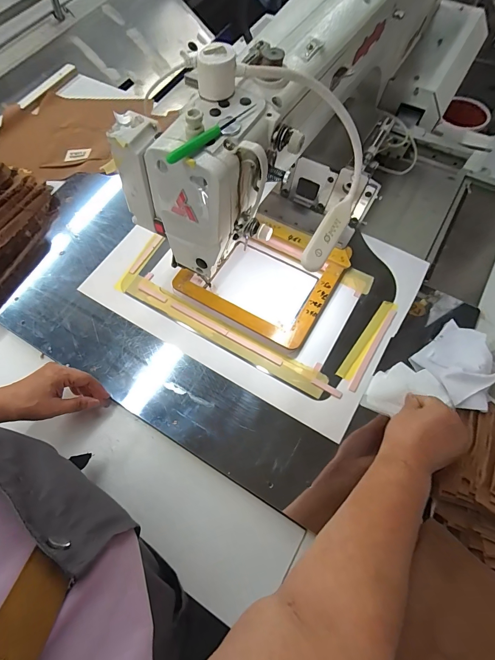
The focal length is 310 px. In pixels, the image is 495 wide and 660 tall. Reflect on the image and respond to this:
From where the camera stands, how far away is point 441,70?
70.6cm

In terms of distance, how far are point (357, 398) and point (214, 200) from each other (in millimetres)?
348

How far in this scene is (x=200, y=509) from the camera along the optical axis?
414 mm

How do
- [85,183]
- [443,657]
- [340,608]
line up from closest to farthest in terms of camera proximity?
[340,608]
[443,657]
[85,183]

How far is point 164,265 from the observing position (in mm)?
576

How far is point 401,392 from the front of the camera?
0.497 meters

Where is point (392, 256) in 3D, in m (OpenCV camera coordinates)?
(0.249, -0.122, 0.637)

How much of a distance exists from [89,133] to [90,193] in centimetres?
22.0

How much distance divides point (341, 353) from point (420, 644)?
0.381 meters

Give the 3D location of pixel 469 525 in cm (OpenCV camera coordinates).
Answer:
(26.2, 24.4, 40.1)

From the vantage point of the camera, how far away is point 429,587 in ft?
1.290

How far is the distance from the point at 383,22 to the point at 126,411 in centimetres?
68.4

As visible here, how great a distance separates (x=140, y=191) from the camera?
0.405 metres

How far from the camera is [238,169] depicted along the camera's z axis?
1.145ft

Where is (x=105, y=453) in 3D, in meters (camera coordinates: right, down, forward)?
(-0.218, 0.192, 0.427)

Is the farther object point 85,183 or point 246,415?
point 85,183

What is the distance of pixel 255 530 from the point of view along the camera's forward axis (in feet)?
1.329

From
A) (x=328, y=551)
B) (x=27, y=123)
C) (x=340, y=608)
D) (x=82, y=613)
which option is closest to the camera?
(x=82, y=613)

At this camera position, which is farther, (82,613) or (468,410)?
(468,410)

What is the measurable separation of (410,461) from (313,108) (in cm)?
43.2

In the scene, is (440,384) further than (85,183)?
No

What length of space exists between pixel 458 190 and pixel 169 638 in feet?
2.907

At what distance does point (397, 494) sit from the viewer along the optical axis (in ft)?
1.080
